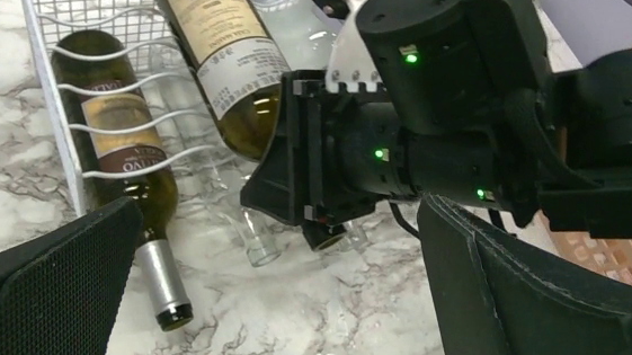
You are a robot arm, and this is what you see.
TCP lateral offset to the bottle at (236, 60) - 4.1 cm to the left
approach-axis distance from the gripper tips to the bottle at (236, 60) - 20.9 cm
